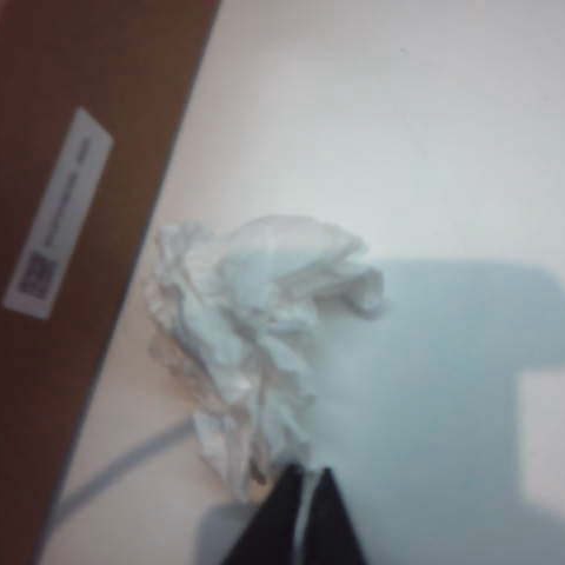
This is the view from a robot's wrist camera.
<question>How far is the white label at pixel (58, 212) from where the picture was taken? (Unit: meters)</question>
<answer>around 0.110 m</answer>
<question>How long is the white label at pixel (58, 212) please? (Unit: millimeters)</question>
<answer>around 43 mm</answer>
